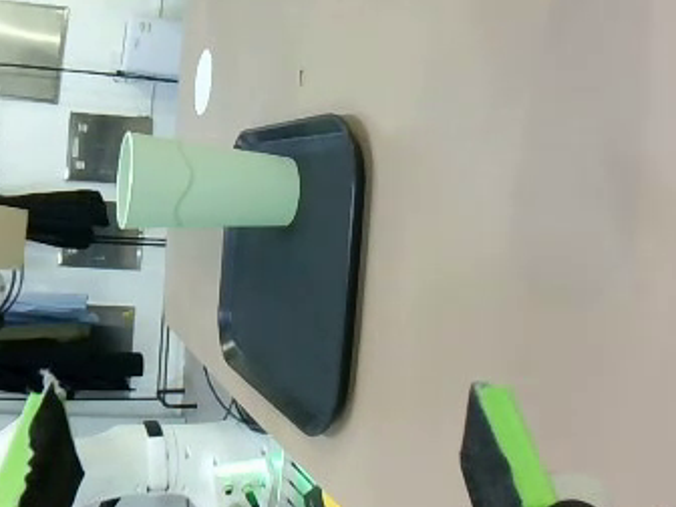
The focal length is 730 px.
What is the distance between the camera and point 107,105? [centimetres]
About 420.8 cm from the camera.
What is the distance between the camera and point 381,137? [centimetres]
About 52.6 cm from the camera.
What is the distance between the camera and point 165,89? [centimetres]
About 437.0 cm from the camera.
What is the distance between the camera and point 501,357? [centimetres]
About 39.2 cm from the camera.
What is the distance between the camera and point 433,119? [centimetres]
About 46.4 cm from the camera.
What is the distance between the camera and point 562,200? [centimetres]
About 35.2 cm from the camera.
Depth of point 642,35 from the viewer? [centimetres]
The depth is 30.0 cm.
